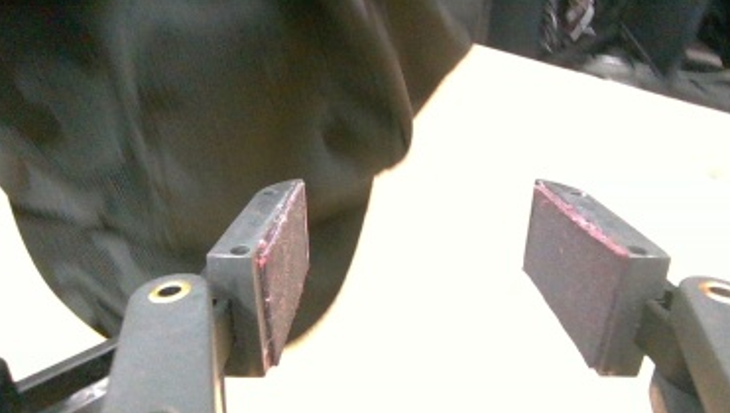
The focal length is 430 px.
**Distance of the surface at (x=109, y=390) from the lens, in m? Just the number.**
0.05

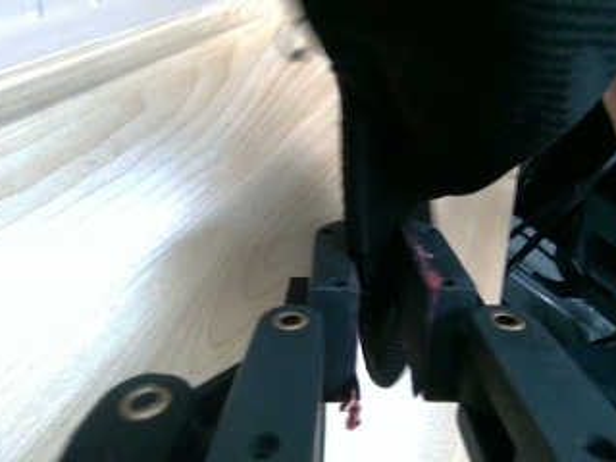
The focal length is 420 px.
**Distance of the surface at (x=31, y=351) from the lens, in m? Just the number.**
0.16

